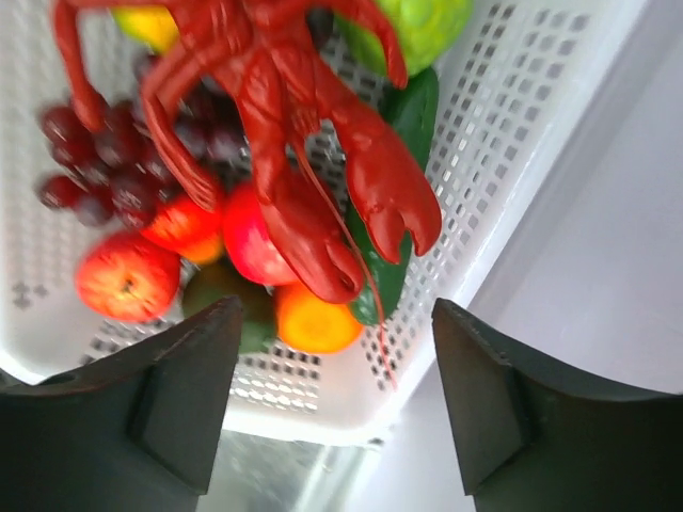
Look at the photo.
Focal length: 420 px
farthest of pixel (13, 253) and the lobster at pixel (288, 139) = pixel (13, 253)
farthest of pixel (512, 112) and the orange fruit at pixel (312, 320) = orange fruit at pixel (312, 320)
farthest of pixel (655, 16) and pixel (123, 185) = pixel (655, 16)
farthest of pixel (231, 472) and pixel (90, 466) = pixel (231, 472)
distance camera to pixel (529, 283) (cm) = 34.7
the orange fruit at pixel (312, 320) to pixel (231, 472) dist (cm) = 30.1
